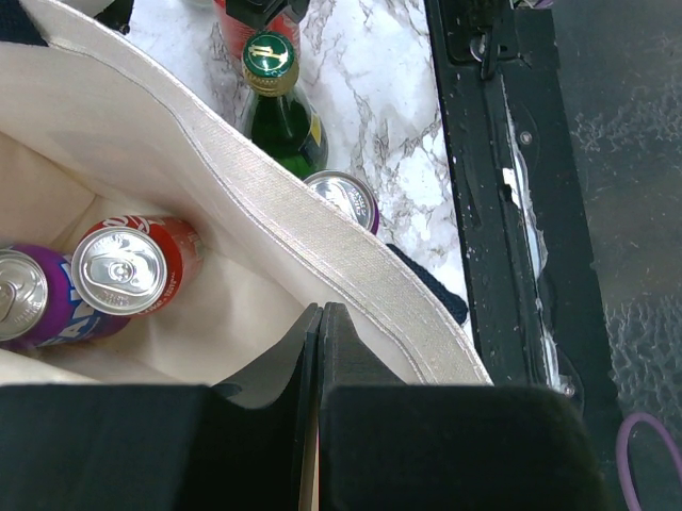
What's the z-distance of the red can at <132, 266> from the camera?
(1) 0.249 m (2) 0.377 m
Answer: (1) 0.249 m
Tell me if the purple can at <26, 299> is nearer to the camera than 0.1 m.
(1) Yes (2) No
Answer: (2) No
